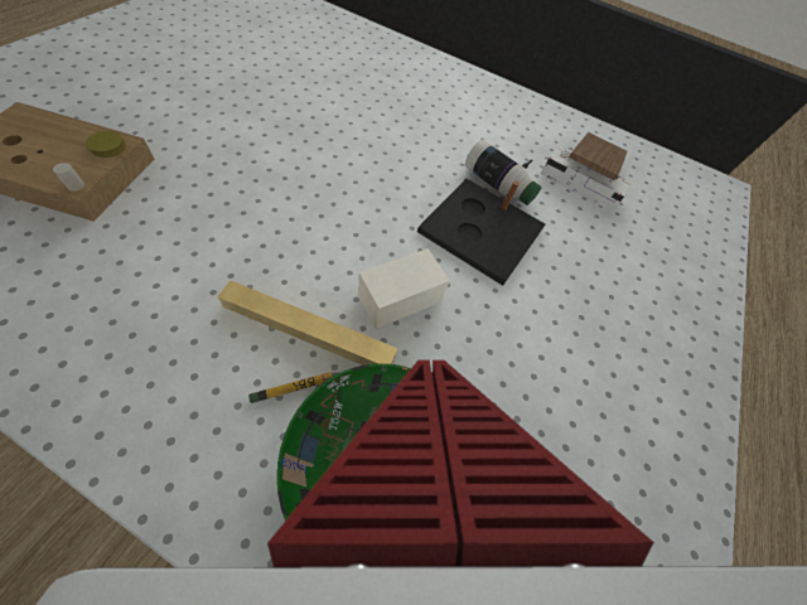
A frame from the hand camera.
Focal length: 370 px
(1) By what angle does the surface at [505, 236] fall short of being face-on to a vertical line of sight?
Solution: 0 deg
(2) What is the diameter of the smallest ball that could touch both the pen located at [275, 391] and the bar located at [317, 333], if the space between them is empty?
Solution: 0.016m
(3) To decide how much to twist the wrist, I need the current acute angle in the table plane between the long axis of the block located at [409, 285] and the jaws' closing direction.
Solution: 28 deg
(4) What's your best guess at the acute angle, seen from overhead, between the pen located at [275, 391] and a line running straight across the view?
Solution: 19 deg
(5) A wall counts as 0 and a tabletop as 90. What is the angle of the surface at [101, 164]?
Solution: 89 deg
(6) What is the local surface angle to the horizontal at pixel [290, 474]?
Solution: 55 deg
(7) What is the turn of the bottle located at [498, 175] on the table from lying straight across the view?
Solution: 45 deg
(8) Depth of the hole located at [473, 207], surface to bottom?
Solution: 0.006m
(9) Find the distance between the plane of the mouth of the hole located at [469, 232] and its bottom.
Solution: 0.005m
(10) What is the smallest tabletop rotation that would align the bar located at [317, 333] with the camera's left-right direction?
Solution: 21 deg
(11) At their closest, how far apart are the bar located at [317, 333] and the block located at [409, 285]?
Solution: 0.021m
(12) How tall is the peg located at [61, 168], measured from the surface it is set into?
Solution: 0.023m
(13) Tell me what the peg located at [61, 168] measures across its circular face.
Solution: 0.016m
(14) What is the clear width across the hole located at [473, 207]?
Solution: 0.033m
